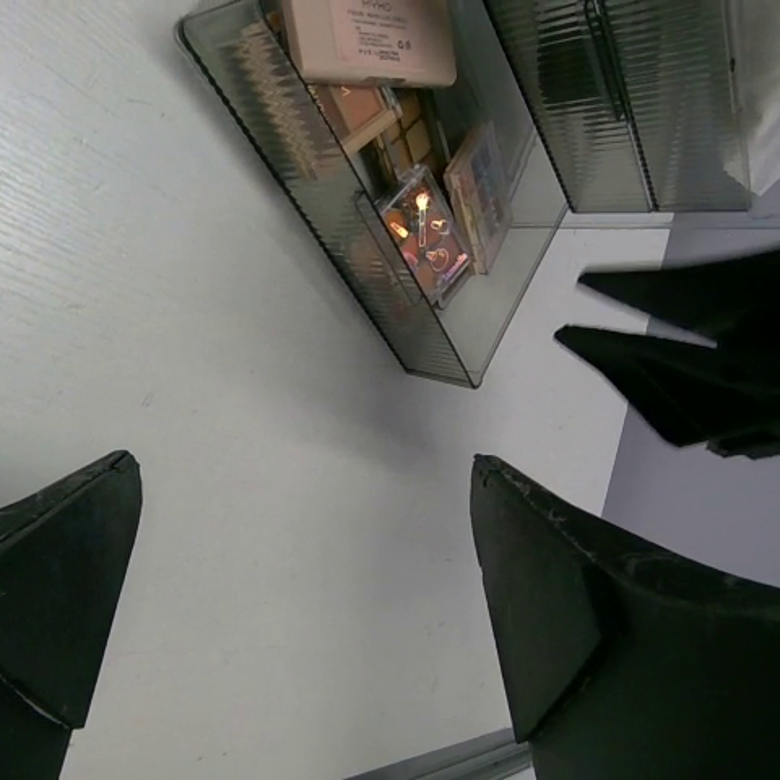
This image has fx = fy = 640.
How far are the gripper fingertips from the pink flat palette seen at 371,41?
Approximately 223 mm.
